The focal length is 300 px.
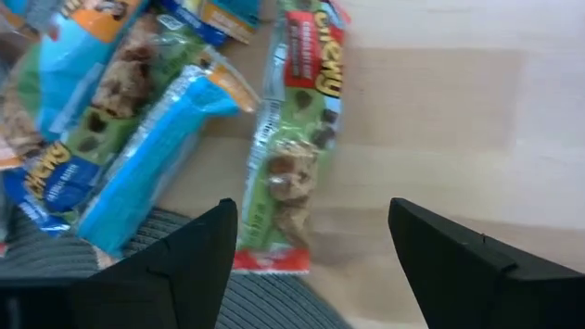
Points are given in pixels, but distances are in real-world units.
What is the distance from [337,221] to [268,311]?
0.062m

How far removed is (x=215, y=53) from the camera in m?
0.134

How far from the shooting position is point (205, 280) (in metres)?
0.075

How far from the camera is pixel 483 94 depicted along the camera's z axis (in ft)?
0.418

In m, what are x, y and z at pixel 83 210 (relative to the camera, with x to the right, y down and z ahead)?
(-0.102, 0.023, 0.146)

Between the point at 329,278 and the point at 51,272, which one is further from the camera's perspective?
the point at 51,272

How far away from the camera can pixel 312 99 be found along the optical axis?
4.99 inches

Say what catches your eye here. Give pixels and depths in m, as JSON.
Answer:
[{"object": "red-and-green bar", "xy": [289, 170], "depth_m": 0.130}, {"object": "blue bar", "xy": [156, 159], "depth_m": 0.133}]

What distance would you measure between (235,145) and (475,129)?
10.9 cm

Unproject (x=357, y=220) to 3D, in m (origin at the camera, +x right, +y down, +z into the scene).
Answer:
(0.031, 0.027, 0.145)

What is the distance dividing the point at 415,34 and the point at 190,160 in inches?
4.80

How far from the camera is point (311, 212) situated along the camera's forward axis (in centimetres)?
14.9

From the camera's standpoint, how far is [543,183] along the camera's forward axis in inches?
5.05

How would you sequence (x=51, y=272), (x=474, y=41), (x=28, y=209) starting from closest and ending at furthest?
(x=474, y=41) < (x=28, y=209) < (x=51, y=272)

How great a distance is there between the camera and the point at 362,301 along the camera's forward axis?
0.151 meters

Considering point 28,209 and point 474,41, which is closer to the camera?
point 474,41

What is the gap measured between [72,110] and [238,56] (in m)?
0.084

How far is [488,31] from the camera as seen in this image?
0.406ft
